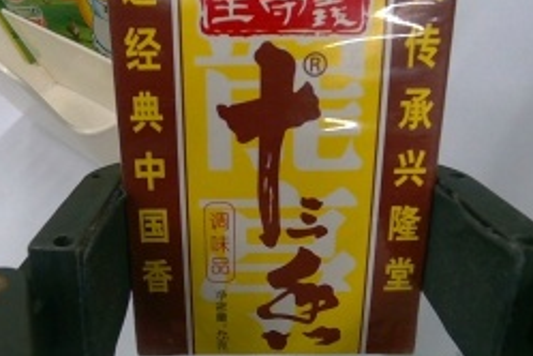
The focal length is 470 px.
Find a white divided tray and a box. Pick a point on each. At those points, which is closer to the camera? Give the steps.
White divided tray: at (58, 89), depth ≈ 30.7 cm
Box: at (283, 9), depth ≈ 7.3 cm
Comparison: 7.3 < 30.7
Closer: box
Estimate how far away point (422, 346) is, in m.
0.17
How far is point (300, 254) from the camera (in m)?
0.08
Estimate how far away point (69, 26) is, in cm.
25.2
